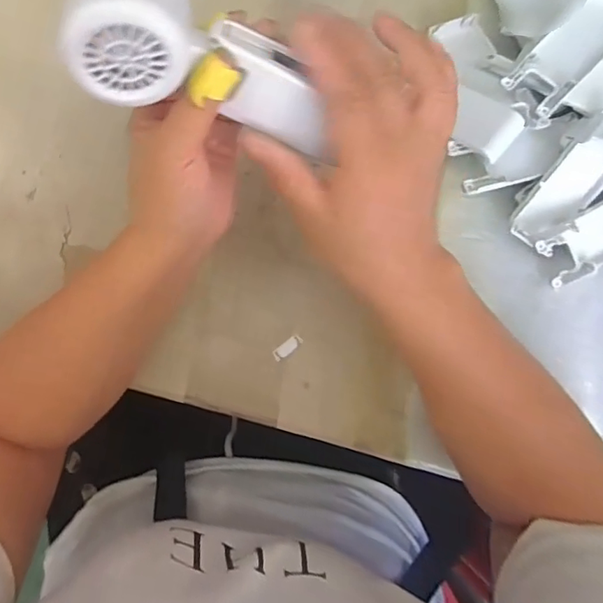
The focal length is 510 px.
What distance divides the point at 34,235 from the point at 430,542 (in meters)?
0.435

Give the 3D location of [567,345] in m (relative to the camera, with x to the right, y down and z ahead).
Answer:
(0.178, 0.023, 0.410)

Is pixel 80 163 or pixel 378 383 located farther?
pixel 378 383

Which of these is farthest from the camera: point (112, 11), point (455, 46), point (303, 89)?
point (455, 46)

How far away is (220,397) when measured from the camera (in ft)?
1.260

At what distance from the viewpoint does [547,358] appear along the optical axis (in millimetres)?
410

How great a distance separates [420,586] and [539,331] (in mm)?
243

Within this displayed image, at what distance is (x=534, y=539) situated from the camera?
318mm

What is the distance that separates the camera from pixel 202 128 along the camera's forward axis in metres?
0.236

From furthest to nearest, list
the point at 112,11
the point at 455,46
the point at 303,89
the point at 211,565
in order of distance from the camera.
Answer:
the point at 455,46, the point at 211,565, the point at 303,89, the point at 112,11

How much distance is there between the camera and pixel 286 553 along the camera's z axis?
1.028 ft

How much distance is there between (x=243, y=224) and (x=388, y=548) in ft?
0.947

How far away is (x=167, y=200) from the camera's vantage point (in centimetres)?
25.7

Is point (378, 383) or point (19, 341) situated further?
point (378, 383)

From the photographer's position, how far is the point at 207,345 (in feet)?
1.237

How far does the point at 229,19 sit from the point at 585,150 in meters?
0.276

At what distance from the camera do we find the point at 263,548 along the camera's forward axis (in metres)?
0.314

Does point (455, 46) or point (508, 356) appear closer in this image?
point (508, 356)

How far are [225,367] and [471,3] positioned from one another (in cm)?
34.1

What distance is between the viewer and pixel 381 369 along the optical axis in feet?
1.312

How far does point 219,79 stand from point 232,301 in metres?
0.188

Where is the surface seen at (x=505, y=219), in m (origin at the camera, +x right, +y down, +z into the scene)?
(0.142, -0.064, 0.397)

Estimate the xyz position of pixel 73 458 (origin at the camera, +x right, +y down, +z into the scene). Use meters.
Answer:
(-0.216, 0.143, 0.485)
